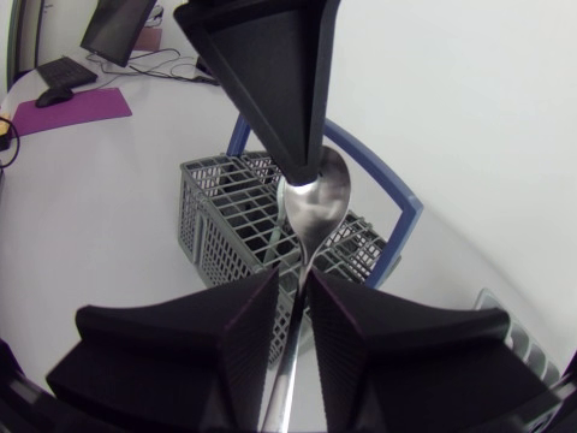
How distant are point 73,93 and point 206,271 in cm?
70.6

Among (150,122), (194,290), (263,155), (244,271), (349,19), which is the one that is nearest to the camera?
(244,271)

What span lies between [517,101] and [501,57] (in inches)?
4.58

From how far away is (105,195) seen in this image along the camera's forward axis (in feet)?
1.175

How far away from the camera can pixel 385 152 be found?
741 millimetres

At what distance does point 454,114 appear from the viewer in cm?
56.4

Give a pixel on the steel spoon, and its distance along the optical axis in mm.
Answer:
[313,206], 109 mm

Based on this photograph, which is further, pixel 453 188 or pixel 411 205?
pixel 453 188

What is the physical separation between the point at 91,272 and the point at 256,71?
31.6 centimetres

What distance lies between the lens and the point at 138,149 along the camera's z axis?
18.67 inches

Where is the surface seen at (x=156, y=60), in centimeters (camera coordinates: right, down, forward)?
(-62.6, -71.8, 102.2)

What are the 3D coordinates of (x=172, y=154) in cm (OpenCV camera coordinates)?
(-23.0, -12.0, 49.6)

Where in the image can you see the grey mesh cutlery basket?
(224,223)

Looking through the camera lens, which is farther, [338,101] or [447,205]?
[338,101]

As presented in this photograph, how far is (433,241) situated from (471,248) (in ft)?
0.518

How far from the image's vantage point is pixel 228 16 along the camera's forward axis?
61 mm

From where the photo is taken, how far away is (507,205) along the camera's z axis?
0.519m

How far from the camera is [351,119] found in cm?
79.1

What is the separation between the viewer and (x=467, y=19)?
1.451ft
